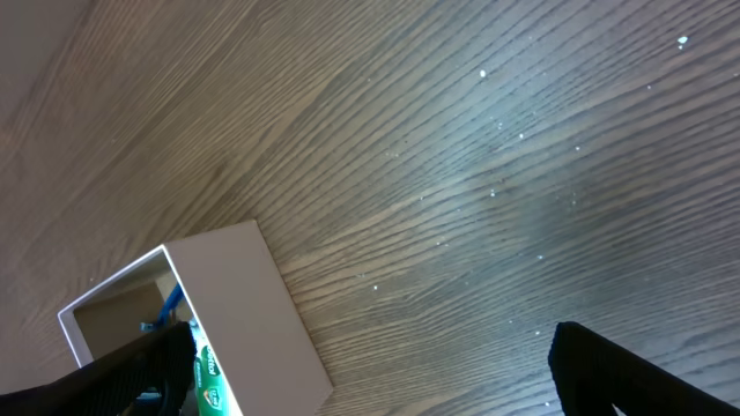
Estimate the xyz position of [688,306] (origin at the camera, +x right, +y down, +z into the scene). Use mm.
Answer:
(207, 65, 239)

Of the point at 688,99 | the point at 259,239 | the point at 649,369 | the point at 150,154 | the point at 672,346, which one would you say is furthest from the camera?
the point at 150,154

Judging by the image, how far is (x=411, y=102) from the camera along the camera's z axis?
29.4cm

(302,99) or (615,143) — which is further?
(302,99)

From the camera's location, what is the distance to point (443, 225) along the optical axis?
0.977 ft

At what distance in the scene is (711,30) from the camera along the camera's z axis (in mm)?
216

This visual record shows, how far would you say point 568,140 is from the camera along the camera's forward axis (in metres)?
0.253

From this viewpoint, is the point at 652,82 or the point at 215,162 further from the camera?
the point at 215,162

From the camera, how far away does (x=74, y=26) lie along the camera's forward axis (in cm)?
44.9

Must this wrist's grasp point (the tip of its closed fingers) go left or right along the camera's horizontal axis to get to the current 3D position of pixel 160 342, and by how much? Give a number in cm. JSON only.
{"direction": "left", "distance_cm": 4.5}

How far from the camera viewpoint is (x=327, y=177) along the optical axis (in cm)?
33.5

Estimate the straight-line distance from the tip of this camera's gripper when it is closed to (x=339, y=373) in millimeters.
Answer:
297

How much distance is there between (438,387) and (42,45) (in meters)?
0.624

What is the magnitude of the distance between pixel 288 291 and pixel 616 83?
0.317 metres

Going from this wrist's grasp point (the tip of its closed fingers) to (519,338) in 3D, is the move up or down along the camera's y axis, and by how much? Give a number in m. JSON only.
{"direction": "down", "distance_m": 0.066}

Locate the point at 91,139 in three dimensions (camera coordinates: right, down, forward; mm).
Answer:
(-346, -85, 467)

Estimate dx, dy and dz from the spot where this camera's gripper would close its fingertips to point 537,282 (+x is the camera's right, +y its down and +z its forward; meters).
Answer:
(0.126, 0.021, 0.180)

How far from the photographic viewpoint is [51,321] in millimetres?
573

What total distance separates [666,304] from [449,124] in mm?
189

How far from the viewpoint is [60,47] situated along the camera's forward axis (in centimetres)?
46.7

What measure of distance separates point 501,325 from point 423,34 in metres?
0.231

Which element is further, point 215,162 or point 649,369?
point 215,162

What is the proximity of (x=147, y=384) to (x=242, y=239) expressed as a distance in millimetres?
282

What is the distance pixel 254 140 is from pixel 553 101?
25.9cm

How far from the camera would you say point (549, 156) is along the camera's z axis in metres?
0.259

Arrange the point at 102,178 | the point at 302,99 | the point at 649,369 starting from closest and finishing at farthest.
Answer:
the point at 649,369 → the point at 302,99 → the point at 102,178

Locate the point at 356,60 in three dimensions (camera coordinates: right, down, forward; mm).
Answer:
(-8, -120, 308)
